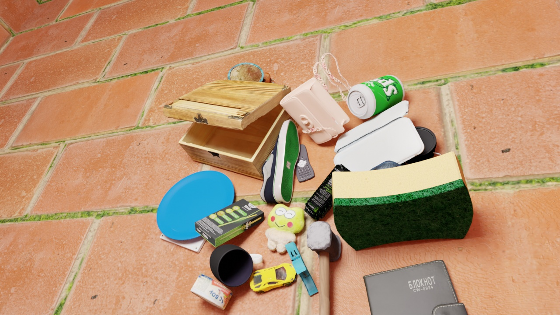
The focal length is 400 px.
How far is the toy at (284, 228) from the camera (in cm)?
93.4
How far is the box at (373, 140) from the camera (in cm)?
94.9
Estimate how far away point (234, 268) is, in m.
0.865
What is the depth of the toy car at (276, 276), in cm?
87.7
